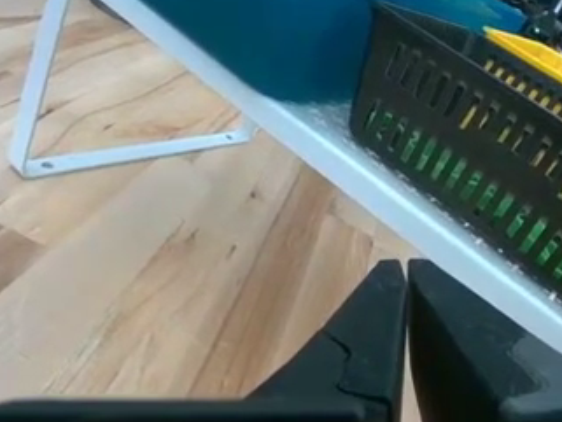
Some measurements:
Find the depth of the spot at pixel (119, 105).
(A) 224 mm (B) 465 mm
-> (B)
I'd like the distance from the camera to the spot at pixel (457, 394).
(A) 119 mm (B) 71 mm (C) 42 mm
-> (B)
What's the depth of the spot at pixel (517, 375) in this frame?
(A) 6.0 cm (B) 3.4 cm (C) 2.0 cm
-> (A)
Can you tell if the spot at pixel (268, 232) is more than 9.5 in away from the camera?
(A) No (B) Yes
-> (B)
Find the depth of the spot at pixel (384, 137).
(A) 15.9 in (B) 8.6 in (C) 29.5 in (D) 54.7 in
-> (B)
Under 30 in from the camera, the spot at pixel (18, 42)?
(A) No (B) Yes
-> (B)
